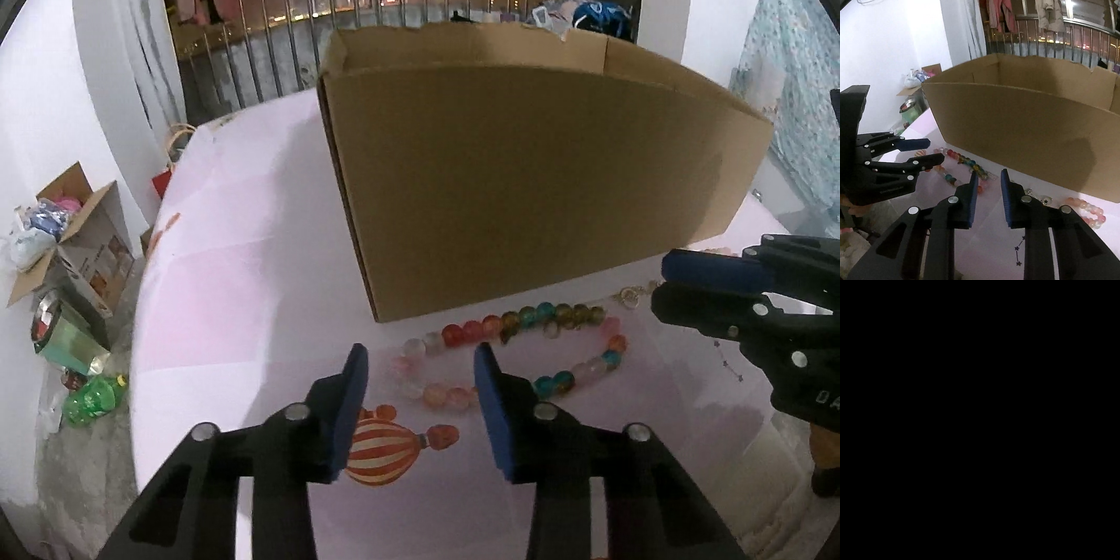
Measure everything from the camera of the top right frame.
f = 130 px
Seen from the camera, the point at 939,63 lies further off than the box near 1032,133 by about forty-two inches.
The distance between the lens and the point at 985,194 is six inches.
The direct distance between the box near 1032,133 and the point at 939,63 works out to fifty-five inches.
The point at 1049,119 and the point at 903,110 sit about forty-nine inches from each other.
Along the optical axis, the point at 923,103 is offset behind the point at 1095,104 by forty-one inches.
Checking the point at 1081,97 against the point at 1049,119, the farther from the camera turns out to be the point at 1081,97.
